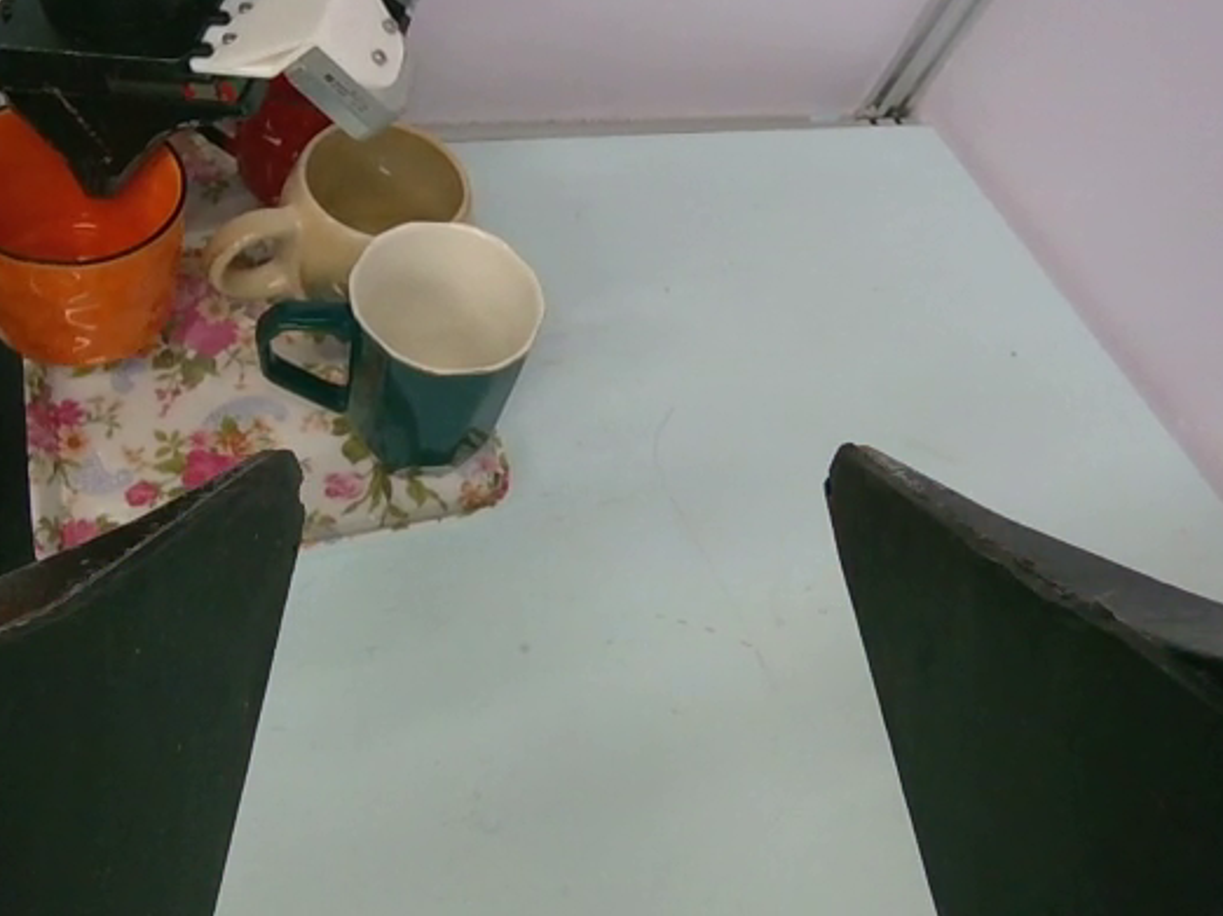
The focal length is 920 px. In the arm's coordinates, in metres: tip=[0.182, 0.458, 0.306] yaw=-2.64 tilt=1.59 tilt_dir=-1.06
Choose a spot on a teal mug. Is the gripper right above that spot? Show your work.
Teal mug: pixel (436, 322)
Going straight down, the gripper lands at: (379, 858)
Error right in the image ≈ -0.011 m, after correcting for the viewing angle (in raw pixels, the point is right of the landing spot)
Error up in the image ≈ 0.192 m
Image right, in the arm's axes = (cos(yaw), sin(yaw)) = (cos(-2.64), sin(-2.64)) = (-0.877, -0.481)
Image up, in the arm's axes = (-sin(yaw), cos(yaw)) = (0.481, -0.877)
Move = error right × image right + error up × image up = -0.011 × (-0.877, -0.481) + 0.192 × (0.481, -0.877) = (0.102, -0.163) m
Goal = tip + move = (0.182, 0.458) + (0.102, -0.163) = (0.284, 0.295) m
Distance to move = √(0.102² + (-0.163)²) = 0.192 m
Lined up (within 0.02 m)? 0.192 ≥ 0.02, so no
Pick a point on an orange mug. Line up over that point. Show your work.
Orange mug: pixel (69, 265)
Going straight down, the gripper lands at: (379, 858)
Error right in the image ≈ -0.154 m
Error up in the image ≈ 0.170 m
Image right, in the arm's axes = (cos(yaw), sin(yaw)) = (cos(-2.64), sin(-2.64)) = (-0.877, -0.481)
Image up, in the arm's axes = (-sin(yaw), cos(yaw)) = (0.481, -0.877)
Move = error right × image right + error up × image up = -0.154 × (-0.877, -0.481) + 0.170 × (0.481, -0.877) = (0.217, -0.075) m
Goal = tip + move = (0.182, 0.458) + (0.217, -0.075) = (0.399, 0.383) m
Distance to move = √(0.217² + (-0.075)²) = 0.230 m
Lined up before moving (within 0.02 m)? 0.230 ≥ 0.02, so no
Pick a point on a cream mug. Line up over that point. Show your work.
Cream mug: pixel (350, 188)
Going straight down, the gripper lands at: (379, 858)
Error right in the image ≈ -0.063 m
Error up in the image ≈ 0.298 m
Image right, in the arm's axes = (cos(yaw), sin(yaw)) = (cos(-2.64), sin(-2.64)) = (-0.877, -0.481)
Image up, in the arm's axes = (-sin(yaw), cos(yaw)) = (0.481, -0.877)
Move = error right × image right + error up × image up = -0.063 × (-0.877, -0.481) + 0.298 × (0.481, -0.877) = (0.199, -0.231) m
Goal = tip + move = (0.182, 0.458) + (0.199, -0.231) = (0.381, 0.227) m
Distance to move = √(0.199² + (-0.231)²) = 0.305 m
Lined up before moving (within 0.02 m)? 0.305 ≥ 0.02, so no
